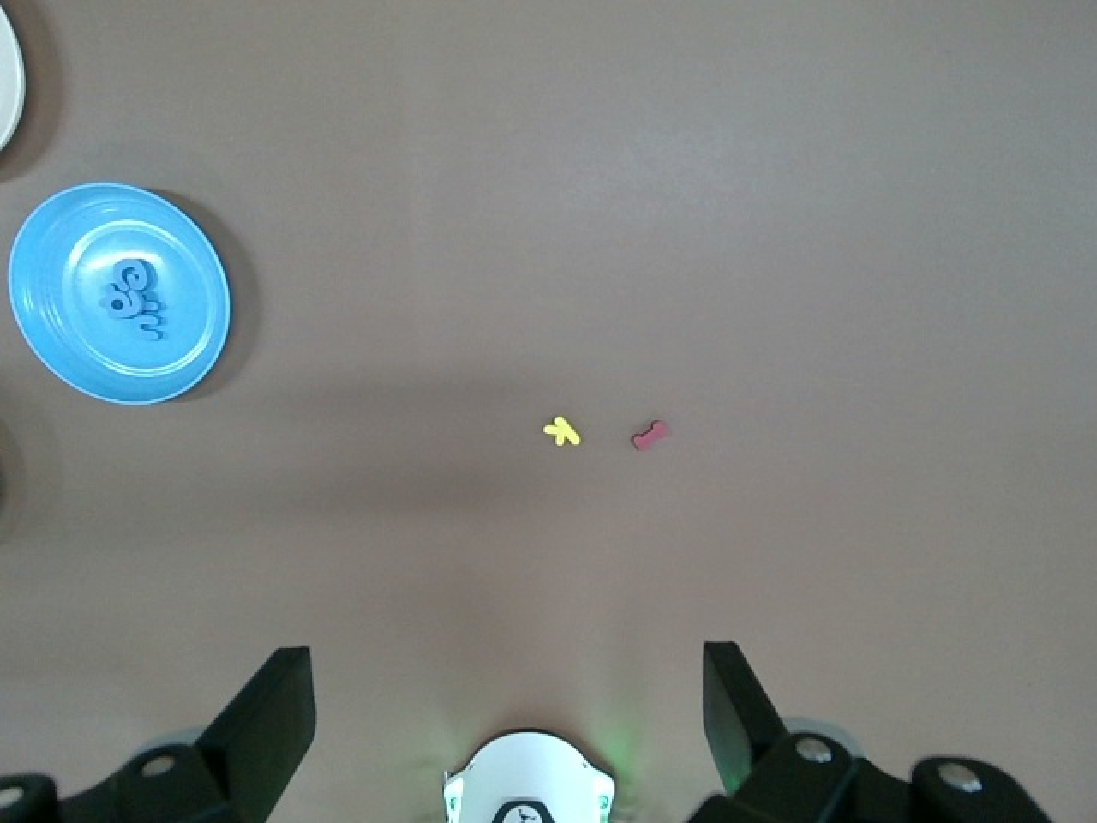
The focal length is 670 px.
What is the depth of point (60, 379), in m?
0.640
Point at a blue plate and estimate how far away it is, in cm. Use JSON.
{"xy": [115, 278], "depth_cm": 60.6}
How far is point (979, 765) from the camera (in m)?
0.096
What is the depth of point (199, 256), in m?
0.599
